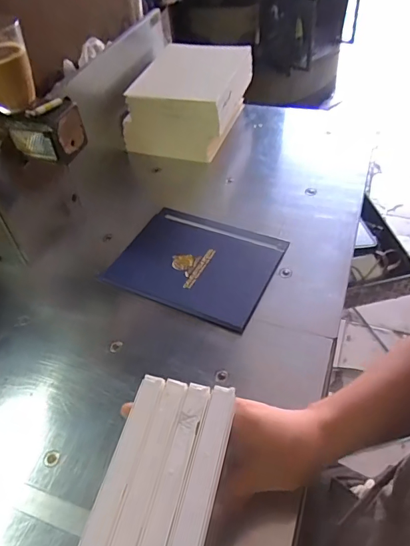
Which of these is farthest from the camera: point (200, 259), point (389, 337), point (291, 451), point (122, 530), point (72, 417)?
point (389, 337)

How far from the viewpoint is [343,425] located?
1.239 ft

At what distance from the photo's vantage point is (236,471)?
351 mm

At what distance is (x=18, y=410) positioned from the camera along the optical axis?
0.48m

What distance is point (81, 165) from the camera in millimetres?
714

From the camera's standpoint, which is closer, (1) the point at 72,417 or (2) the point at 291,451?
(2) the point at 291,451

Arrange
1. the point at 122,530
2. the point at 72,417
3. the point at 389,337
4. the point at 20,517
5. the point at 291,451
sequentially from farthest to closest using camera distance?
the point at 389,337, the point at 72,417, the point at 20,517, the point at 291,451, the point at 122,530

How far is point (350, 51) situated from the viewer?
2.15 m

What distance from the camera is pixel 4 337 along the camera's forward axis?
0.54 metres

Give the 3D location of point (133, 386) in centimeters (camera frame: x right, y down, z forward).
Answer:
(-7.9, 12.6, 48.4)

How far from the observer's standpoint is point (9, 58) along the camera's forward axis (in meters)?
0.49

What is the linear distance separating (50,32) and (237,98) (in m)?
0.40

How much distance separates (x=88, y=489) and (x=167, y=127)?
549mm

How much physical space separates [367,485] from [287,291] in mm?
246

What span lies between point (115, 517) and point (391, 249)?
67.0 centimetres

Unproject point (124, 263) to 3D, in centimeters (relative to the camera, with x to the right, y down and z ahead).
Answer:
(-11.7, -1.4, 63.0)

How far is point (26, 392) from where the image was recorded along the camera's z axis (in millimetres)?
493

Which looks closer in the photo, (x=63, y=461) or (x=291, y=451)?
(x=291, y=451)

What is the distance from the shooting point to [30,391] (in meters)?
0.49

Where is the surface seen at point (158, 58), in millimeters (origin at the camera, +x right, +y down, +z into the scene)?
(-92, -427, 867)

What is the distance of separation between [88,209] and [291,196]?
31.7 cm

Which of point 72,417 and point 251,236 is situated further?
point 251,236

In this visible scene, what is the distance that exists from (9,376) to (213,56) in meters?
0.65
